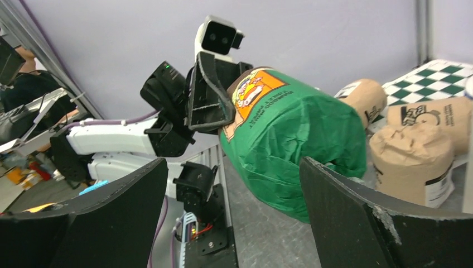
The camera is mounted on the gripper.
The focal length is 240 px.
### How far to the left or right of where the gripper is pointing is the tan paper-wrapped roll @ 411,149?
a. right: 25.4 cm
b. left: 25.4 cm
a. right: 25.4 cm

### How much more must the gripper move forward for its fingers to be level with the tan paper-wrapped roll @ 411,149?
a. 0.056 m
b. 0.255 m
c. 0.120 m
c. 0.120 m

